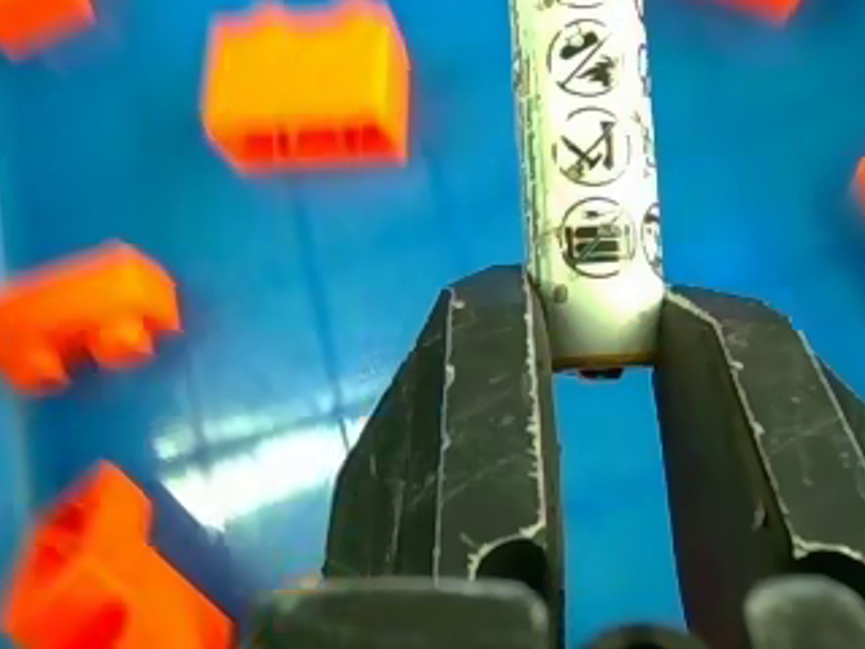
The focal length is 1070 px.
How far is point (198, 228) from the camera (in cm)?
19.2
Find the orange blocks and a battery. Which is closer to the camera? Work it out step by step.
Orange blocks: pixel (309, 79), depth ≈ 17.9 cm
Battery: pixel (585, 125), depth ≈ 10.7 cm
Comparison: 10.7 < 17.9
Closer: battery
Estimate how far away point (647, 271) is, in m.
0.105
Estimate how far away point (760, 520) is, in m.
0.070
